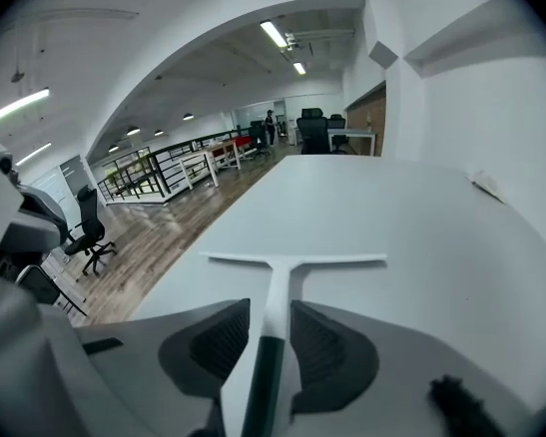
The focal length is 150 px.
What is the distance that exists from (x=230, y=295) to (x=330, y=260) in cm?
13.2

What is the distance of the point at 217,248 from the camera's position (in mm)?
238

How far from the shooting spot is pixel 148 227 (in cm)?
191.4

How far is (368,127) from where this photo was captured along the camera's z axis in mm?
2239

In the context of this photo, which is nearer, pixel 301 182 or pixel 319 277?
pixel 319 277

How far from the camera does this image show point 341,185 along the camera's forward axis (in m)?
0.386

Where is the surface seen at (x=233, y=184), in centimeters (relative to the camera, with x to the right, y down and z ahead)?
(-77.0, -67.2, 284.6)

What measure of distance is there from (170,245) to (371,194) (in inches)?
73.30

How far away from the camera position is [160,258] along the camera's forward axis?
52.41 inches

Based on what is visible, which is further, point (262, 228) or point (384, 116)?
point (384, 116)

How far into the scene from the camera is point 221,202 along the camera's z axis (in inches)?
88.20

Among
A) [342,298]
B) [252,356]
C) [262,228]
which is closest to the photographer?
[252,356]

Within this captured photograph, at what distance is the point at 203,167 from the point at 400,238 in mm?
4517

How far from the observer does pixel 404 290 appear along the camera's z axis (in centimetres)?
13.2

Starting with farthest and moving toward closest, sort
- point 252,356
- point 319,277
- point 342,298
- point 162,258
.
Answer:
point 162,258 > point 319,277 > point 342,298 > point 252,356

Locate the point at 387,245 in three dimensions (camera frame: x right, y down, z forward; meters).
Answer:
(0.172, 0.039, 0.193)

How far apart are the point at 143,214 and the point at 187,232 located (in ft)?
5.518

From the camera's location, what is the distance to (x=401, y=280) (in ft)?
0.470

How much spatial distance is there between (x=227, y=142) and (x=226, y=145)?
10.8 centimetres

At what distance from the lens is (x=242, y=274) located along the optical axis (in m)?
0.189

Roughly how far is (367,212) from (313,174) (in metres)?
0.252

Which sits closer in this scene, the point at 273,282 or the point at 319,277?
the point at 273,282

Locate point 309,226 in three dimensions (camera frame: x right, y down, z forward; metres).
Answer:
(0.064, 0.014, 0.256)
